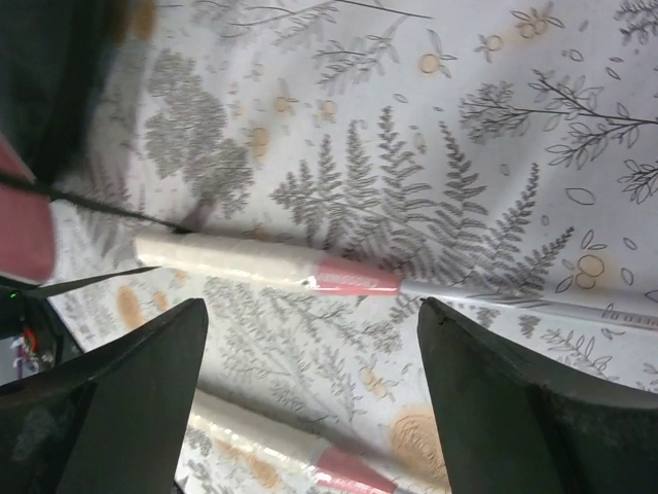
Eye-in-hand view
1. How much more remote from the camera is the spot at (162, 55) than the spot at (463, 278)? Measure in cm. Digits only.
10.2
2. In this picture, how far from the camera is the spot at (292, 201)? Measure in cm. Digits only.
25.6
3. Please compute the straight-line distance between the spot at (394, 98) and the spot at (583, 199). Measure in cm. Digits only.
9.2
